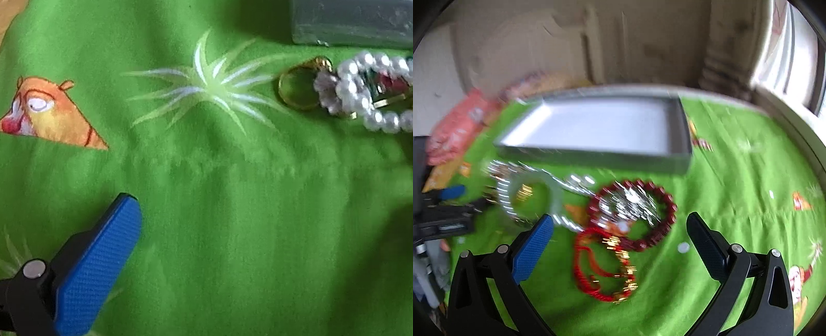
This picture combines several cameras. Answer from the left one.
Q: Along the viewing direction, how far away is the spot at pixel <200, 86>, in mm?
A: 139 millimeters
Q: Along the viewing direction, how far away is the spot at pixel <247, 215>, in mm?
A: 117 millimeters
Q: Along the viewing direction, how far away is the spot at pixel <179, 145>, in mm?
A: 132 millimeters
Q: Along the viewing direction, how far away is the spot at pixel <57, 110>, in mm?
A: 150 millimeters
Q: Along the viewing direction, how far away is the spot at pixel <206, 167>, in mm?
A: 126 millimeters
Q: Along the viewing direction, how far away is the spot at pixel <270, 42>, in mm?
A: 148 millimeters
